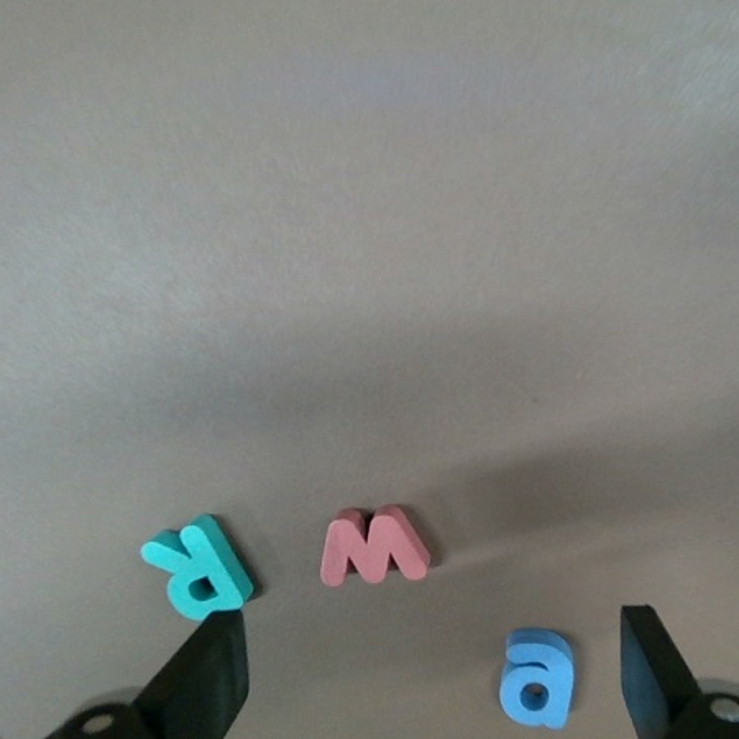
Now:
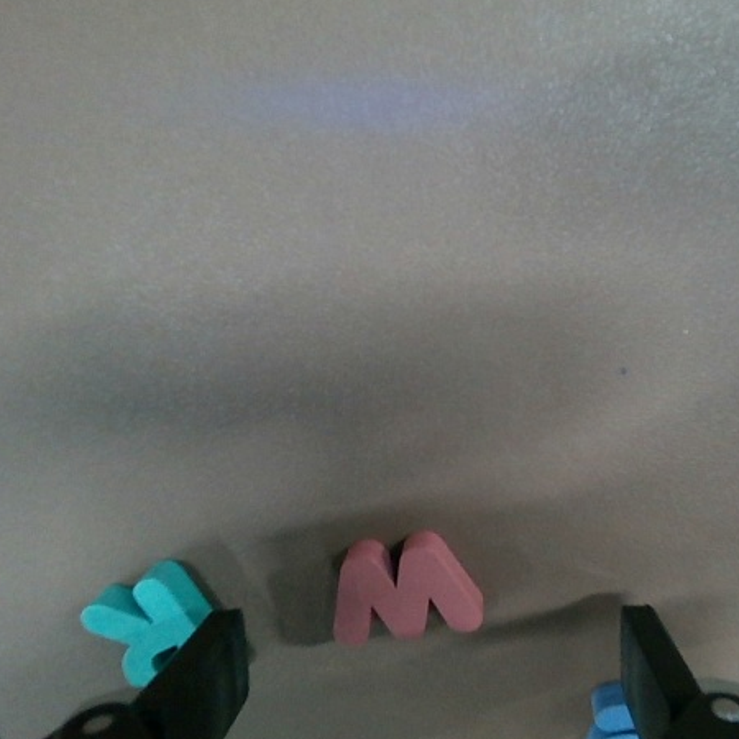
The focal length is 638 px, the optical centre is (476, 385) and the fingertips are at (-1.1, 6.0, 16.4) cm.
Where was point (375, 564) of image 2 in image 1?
[352, 525]
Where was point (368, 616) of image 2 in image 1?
[345, 564]
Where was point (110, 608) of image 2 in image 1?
[162, 545]
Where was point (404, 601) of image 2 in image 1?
[372, 554]
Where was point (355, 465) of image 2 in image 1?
[344, 453]
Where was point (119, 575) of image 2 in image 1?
[169, 523]
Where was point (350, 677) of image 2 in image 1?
[331, 611]
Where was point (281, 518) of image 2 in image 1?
[289, 487]
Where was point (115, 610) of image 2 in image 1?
[165, 547]
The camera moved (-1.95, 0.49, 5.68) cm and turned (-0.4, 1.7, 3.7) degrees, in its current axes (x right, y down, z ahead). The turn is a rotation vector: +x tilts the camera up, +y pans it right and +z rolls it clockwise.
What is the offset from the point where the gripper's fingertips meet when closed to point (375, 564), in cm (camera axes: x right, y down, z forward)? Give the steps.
Same point in image 1: (352, 525)
Lens distortion: small
With the camera's turn undone = (352, 525) rotated by (0.4, -1.7, -3.7) degrees = (342, 530)
Disparity in y = 530 − 564 = -34 px
Pixels from centre = 530 − 385 = 145 px
Depth = (focal length × move down − pixels from centre × move ahead) ÷ disparity = (638 × 0.49 − 145 × 5.68) ÷ (-34) = (312.62 − 823.6) ÷ (-34) = -510.98 ÷ (-34) = 15.0 cm
Right of the camera = (x − centre x) × depth ÷ focal length = (375 − 476) × 15.0 ÷ 638 = -2.4 cm
Down from the camera = (y − centre y) × depth ÷ focal length = (564 − 385) × 15.0 ÷ 638 = 4.2 cm
Offset = (right, down, depth) − fingertips = (-2.4, 4.2, 15.0) − (-1.1, 6.0, 16.4) = (-1.3, -1.8, -1.4) cm
Between the fingers? no
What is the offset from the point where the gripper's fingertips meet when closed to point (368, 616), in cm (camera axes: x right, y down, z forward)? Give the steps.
Same point in image 1: (345, 564)
Lens distortion: small
With the camera's turn undone = (345, 564) rotated by (0.4, -1.7, -3.7) degrees = (337, 569)
Disparity in y = 569 − 616 = -47 px
Pixels from centre = 569 − 385 = 184 px
Depth = (focal length × move down − pixels from centre × move ahead) ÷ disparity = (638 × 0.49 − 184 × 5.68) ÷ (-47) = (312.62 − 1045.12) ÷ (-47) = -732.5 ÷ (-47) = 15.6 cm
Right of the camera = (x − centre x) × depth ÷ focal length = (368 − 476) × 15.6 ÷ 638 = -2.6 cm
Down from the camera = (y − centre y) × depth ÷ focal length = (616 − 385) × 15.6 ÷ 638 = 5.6 cm
Offset = (right, down, depth) − fingertips = (-2.6, 5.6, 15.6) − (-1.1, 6.0, 16.4) = (-1.5, -0.4, -0.8) cm
Between the fingers? yes
